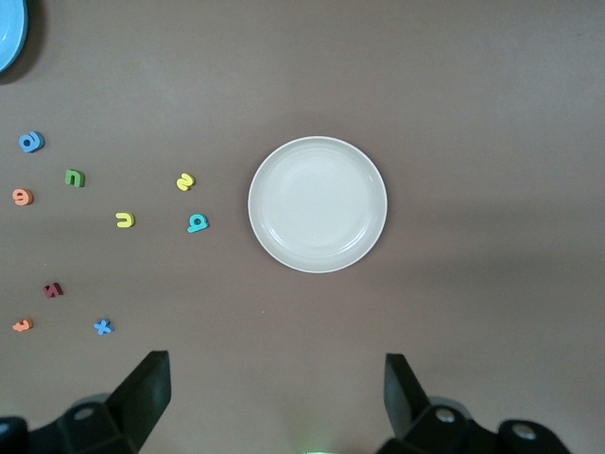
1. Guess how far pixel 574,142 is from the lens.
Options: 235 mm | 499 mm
499 mm
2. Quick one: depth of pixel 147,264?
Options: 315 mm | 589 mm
589 mm
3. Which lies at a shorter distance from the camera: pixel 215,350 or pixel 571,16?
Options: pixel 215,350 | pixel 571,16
pixel 571,16
